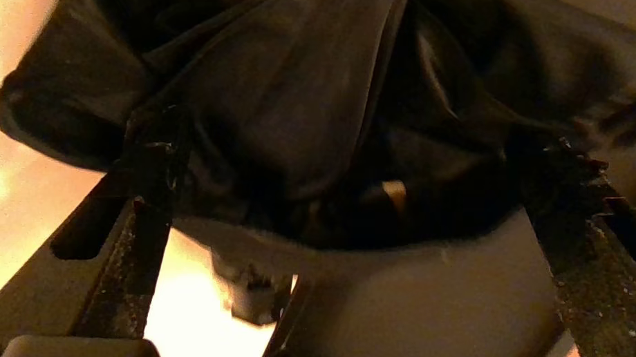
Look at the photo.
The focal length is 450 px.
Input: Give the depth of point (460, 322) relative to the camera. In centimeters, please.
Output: 45.5
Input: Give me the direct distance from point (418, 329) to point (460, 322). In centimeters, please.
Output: 4.3
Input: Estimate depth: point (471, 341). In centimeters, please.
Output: 45.6
